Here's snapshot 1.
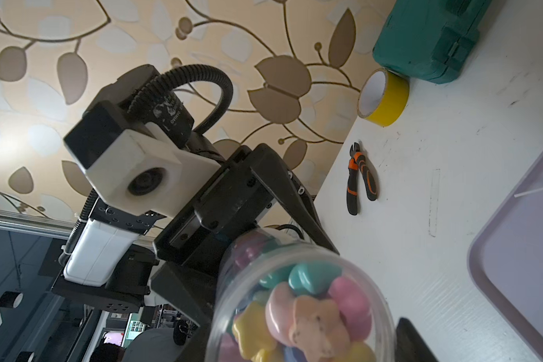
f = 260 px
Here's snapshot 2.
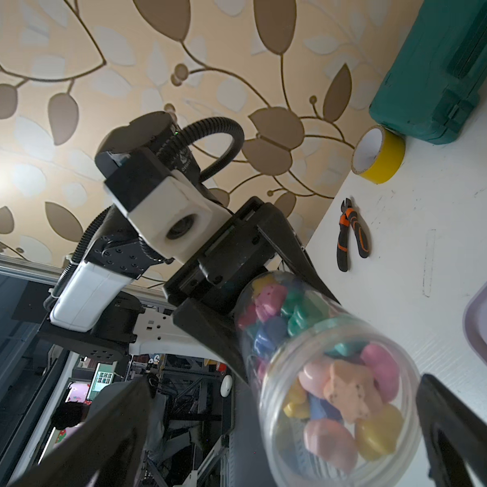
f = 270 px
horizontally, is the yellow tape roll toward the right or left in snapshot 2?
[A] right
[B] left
[A]
